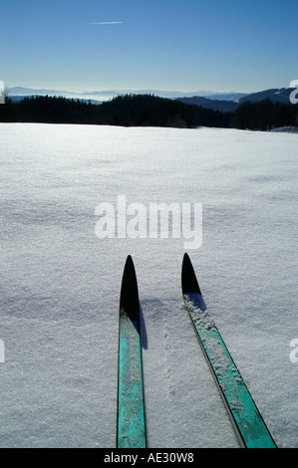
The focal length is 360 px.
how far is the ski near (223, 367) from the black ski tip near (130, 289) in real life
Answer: Looks like 44cm.
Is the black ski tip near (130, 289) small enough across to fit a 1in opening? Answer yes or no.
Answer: no
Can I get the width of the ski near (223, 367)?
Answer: Around 6cm across.
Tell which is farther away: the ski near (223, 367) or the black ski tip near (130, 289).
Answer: The more distant is the black ski tip.
